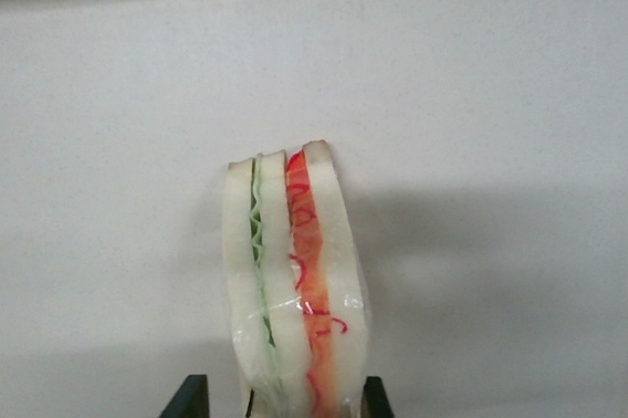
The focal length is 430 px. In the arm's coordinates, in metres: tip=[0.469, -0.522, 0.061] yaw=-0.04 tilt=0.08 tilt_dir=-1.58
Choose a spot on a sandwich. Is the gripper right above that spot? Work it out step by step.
Sandwich: pixel (280, 404)
Spot straight below the gripper: (286, 394)
Error right in the picture ≈ 0.001 m
Error up in the picture ≈ 0.012 m (measured in the arm's xy plane; from this camera angle, the point appears below the landing spot)
Picture right, in the arm's axes = (cos(yaw), sin(yaw)) = (cos(-0.04), sin(-0.04)) = (0.999, -0.040)
Picture up, in the arm's axes = (-sin(yaw), cos(yaw)) = (0.040, 0.999)
Move = error right × picture right + error up × picture up = 0.001 × (0.999, -0.040) + 0.012 × (0.040, 0.999) = (0.001, 0.012) m
Goal = tip + move = (0.469, -0.522) + (0.001, 0.012) = (0.470, -0.510) m
Length of the move = √(0.001² + 0.012²) = 0.012 m
Lined up (within 0.02 m)? 0.012 < 0.02, so yes
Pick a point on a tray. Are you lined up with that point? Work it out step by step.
Tray: pixel (514, 152)
Spot straight below the gripper: (286, 394)
Error right in the picture ≈ 0.104 m
Error up in the picture ≈ 0.088 m
Picture right, in the arm's axes = (cos(yaw), sin(yaw)) = (cos(-0.04), sin(-0.04)) = (0.999, -0.040)
Picture up, in the arm's axes = (-sin(yaw), cos(yaw)) = (0.040, 0.999)
Move = error right × picture right + error up × picture up = 0.104 × (0.999, -0.040) + 0.088 × (0.040, 0.999) = (0.107, 0.084) m
Goal = tip + move = (0.469, -0.522) + (0.107, 0.084) = (0.576, -0.438) m
Length of the move = √(0.107² + 0.084²) = 0.136 m
Lined up (within 0.02 m)? 0.136 ≥ 0.02, so no
